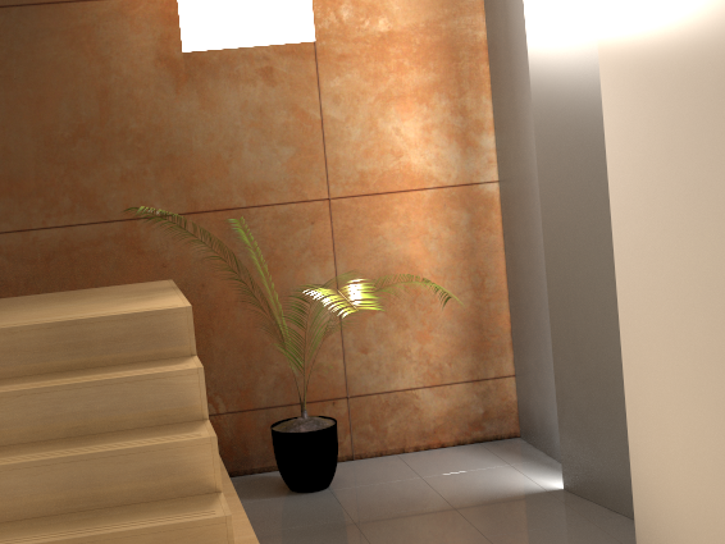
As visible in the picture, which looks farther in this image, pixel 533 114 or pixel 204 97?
pixel 204 97

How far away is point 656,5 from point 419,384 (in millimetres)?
2476

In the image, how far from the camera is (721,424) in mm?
3242

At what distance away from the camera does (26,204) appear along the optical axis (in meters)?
4.84

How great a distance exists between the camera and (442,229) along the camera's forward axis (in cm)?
529

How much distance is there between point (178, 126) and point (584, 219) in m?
1.83

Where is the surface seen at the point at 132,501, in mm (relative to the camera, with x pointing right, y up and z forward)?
(-724, -722, 3561)

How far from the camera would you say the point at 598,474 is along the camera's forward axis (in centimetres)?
441

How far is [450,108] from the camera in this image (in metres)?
5.25

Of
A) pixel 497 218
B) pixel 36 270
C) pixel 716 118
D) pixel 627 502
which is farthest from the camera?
pixel 497 218

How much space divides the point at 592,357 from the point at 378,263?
124cm

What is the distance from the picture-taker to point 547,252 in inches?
178

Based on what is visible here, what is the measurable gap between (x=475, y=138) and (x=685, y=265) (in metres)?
2.10

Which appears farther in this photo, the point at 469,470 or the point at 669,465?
the point at 469,470

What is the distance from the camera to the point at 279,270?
5131 mm

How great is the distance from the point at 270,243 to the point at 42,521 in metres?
1.97

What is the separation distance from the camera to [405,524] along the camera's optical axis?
4.37 metres

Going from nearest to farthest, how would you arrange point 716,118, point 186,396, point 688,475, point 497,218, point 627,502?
point 716,118 < point 688,475 < point 186,396 < point 627,502 < point 497,218

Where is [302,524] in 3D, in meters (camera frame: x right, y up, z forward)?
(-0.23, -0.98, 4.45)

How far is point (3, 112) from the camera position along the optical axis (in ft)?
15.7

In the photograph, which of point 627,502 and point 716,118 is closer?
point 716,118

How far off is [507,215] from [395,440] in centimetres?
116

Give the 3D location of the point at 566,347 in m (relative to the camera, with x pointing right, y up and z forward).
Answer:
(0.78, -0.29, 4.49)
